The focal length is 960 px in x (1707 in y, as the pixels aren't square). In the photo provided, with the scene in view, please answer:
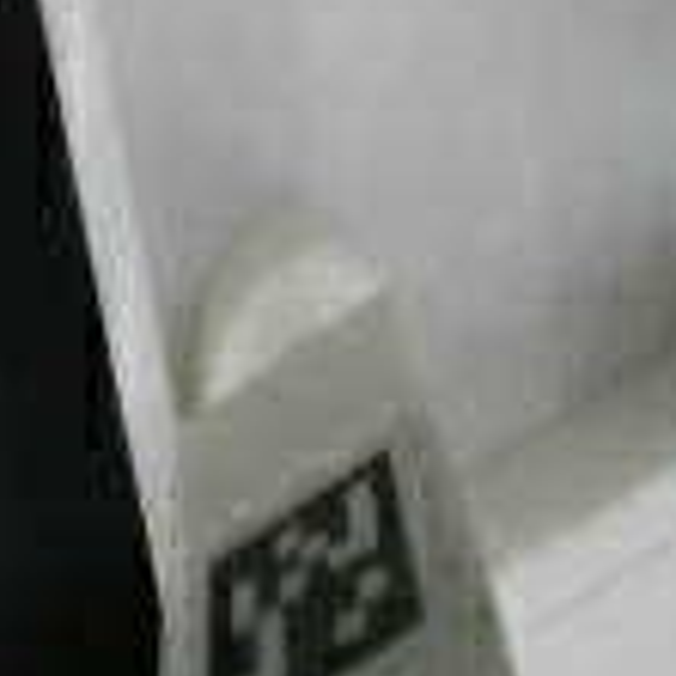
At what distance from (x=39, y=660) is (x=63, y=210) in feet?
0.142

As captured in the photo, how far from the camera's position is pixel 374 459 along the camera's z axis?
3.87 inches

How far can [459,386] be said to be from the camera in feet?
0.543

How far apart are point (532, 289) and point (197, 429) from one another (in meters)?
0.071

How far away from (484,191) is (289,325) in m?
0.044

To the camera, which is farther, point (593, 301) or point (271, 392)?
point (593, 301)

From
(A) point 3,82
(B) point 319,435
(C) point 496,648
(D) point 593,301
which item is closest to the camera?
(C) point 496,648

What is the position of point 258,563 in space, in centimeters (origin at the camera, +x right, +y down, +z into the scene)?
(-0.8, 1.3, 9.5)

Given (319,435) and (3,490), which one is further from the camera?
(3,490)

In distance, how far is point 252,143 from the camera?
15.3 centimetres

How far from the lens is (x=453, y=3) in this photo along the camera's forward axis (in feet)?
0.520

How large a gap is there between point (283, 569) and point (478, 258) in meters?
0.079

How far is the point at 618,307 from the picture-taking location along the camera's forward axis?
170 mm

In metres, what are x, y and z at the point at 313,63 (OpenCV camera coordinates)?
(-0.004, -0.024, 0.154)

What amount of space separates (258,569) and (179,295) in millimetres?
63

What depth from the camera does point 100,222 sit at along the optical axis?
0.123 meters

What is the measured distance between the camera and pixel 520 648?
0.476ft

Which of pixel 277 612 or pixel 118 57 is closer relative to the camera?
pixel 277 612

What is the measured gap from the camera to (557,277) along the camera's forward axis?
167mm

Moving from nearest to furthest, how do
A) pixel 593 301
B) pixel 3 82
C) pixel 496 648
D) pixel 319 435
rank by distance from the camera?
pixel 496 648, pixel 319 435, pixel 3 82, pixel 593 301

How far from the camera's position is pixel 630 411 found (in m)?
0.163

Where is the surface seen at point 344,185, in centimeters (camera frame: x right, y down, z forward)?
(0.1, -1.4, 15.8)

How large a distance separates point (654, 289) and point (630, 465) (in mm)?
26
